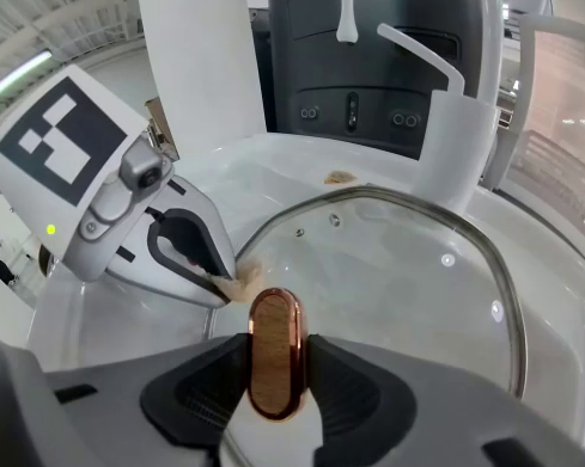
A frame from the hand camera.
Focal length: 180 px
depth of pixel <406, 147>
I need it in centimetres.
The camera is 34.5 cm from pixel <406, 147>.

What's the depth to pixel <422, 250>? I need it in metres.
About 0.150 m.

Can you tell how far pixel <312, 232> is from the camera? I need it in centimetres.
Looks like 25.4 cm.

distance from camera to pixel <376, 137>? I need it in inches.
14.7 in or so.

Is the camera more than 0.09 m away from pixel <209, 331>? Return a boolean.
true

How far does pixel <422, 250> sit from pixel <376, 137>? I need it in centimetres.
Close to 33.2 cm.

